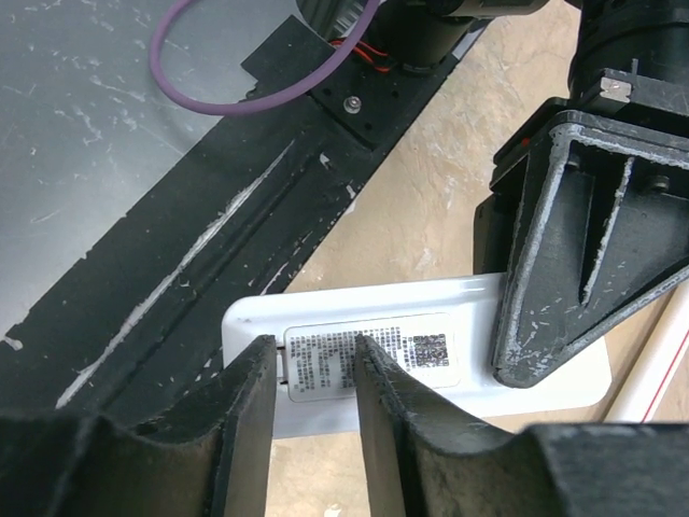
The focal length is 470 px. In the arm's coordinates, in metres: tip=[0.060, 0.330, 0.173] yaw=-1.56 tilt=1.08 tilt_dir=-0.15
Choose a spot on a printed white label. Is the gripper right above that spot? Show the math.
Printed white label: pixel (413, 338)
Spot straight below the gripper: (313, 348)
Gap right in the image ≈ 0.031 m
Gap up in the image ≈ 0.003 m
Image right, in the arm's axes = (cos(yaw), sin(yaw)) = (cos(-1.56), sin(-1.56)) = (0.011, -1.000)
Image up, in the arm's axes = (-sin(yaw), cos(yaw)) = (1.000, 0.011)
Move = gap right × image right + gap up × image up = 0.031 × (0.011, -1.000) + 0.003 × (1.000, 0.011) = (0.003, -0.031) m
New position = tip + move = (0.060, 0.330) + (0.003, -0.031) = (0.063, 0.299) m
Length of the move = √(0.003² + (-0.031)²) = 0.031 m
Lined up (within 0.02 m)? 0.031 ≥ 0.02, so no
